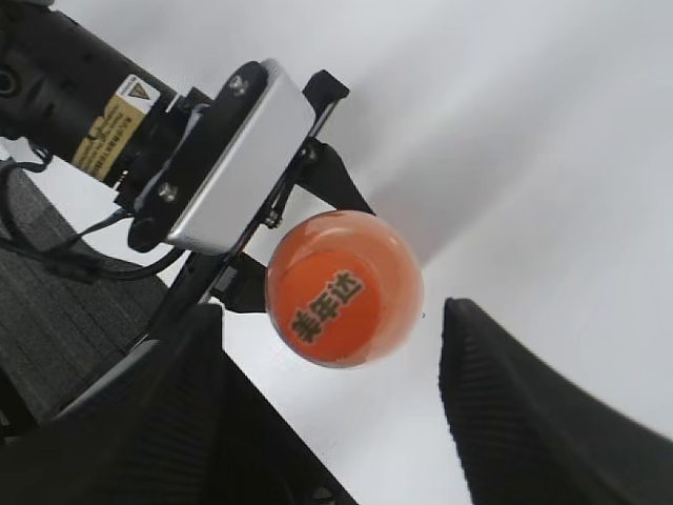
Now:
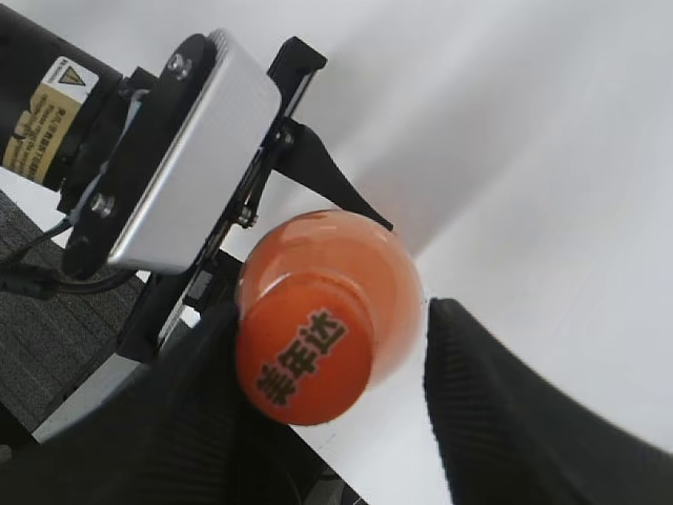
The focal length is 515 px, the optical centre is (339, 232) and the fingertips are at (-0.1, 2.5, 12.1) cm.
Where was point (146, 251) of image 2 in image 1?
[200, 231]
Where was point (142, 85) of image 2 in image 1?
[200, 101]
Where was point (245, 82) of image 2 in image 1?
[289, 100]
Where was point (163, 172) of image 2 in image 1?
[219, 167]
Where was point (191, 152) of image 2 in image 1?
[243, 152]
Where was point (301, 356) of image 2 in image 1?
[327, 304]
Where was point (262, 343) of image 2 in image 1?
[297, 294]
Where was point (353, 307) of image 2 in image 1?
[369, 272]
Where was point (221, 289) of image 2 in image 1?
[244, 284]
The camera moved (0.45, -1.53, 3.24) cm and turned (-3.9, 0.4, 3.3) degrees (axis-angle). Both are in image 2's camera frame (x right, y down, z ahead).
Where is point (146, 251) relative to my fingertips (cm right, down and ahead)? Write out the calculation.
Same point in image 1: (200, 231)
Lens distortion: small
With the camera's turn undone = (200, 231) rotated by (3.9, -0.4, -3.3) degrees = (195, 204)
Parallax in x = 195 − 146 = 49 px
Pixels from centre = 195 − 339 = -144 px
Depth = (focal length × move right − pixels from centre × move ahead) / parallax = (515 × 0.45 − (-144) × 3.24) / 49 = (231.75 − (-466.56)) / 49 = 698.31 / 49 = 14.3 cm
Right of the camera = (x − centre x) × depth / focal length = (146 − 339) × 14.3 / 515 = -5.4 cm
Down from the camera = (y − centre y) × depth / focal length = (251 − 232) × 14.3 / 515 = 0.5 cm
From the fingertips = (right, down, depth) − fingertips = (-5.4, 0.5, 14.3) − (-0.1, 2.5, 12.1) = (-5.3, -2.0, 2.2) cm
Between the fingers? no
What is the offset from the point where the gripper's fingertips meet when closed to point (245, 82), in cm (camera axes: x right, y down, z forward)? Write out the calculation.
Same point in image 1: (289, 100)
Lens distortion: small
With the camera's turn undone = (289, 100) rotated by (3.9, -0.4, -3.3) degrees = (276, 65)
Parallax in x = 276 − 245 = 31 px
Pixels from centre = 276 − 339 = -63 px
Depth = (focal length × move right − pixels from centre × move ahead) / parallax = (515 × 0.45 − (-63) × 3.24) / 31 = (231.75 − (-204.12)) / 31 = 435.87 / 31 = 14.1 cm
Right of the camera = (x − centre x) × depth / focal length = (245 − 339) × 14.1 / 515 = -2.6 cm
Down from the camera = (y − centre y) × depth / focal length = (82 − 232) × 14.1 / 515 = -4.1 cm
From the fingertips = (right, down, depth) − fingertips = (-2.6, -4.1, 14.1) − (-0.1, 2.5, 12.1) = (-2.5, -6.6, 2.0) cm
Between the fingers? no
